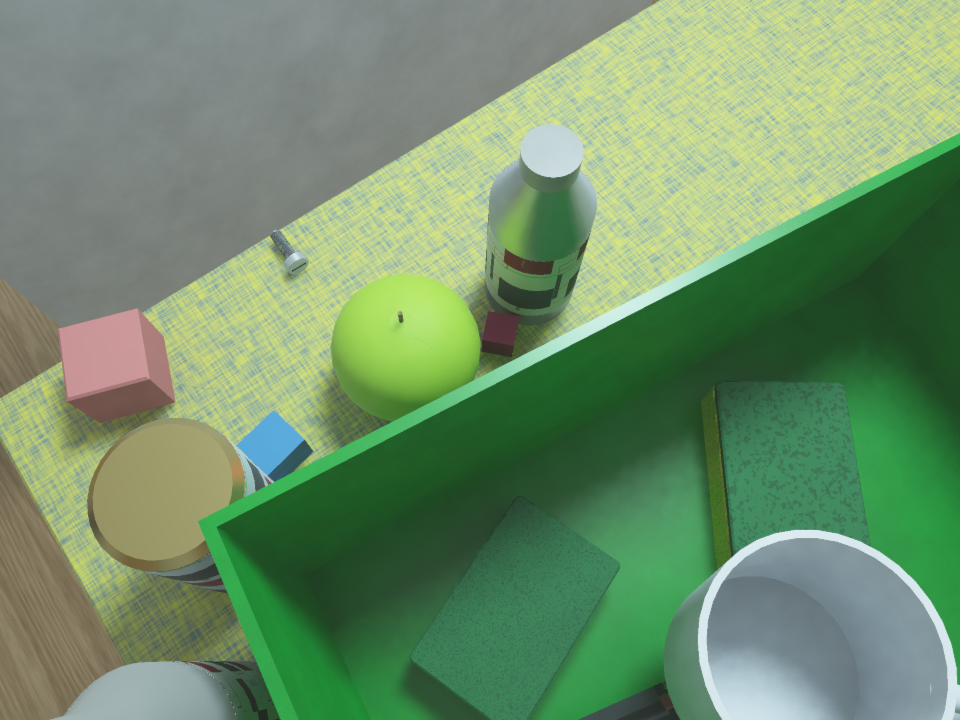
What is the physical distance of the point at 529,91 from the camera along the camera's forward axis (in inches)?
21.97

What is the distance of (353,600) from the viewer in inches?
16.91

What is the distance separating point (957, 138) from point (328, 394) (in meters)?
0.349

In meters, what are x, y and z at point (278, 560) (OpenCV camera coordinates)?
(-0.095, 0.095, 0.371)

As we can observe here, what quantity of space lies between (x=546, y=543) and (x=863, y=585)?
15.5cm

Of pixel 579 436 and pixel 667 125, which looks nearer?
pixel 579 436

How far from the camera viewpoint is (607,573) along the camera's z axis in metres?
0.409

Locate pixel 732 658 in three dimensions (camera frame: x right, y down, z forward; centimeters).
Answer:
(11.5, 13.5, 35.5)

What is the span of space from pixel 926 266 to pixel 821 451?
0.127 metres

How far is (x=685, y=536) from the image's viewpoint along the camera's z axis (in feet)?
1.461

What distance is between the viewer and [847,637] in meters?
0.354

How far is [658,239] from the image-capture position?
1.697 ft

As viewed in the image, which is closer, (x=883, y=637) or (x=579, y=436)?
(x=883, y=637)

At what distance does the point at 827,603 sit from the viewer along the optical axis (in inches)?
14.00

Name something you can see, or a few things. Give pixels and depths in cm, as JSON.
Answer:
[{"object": "bottle", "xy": [538, 226], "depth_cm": 39.3}]

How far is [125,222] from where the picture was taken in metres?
0.829

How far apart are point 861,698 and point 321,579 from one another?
0.271m

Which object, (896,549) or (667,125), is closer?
(896,549)
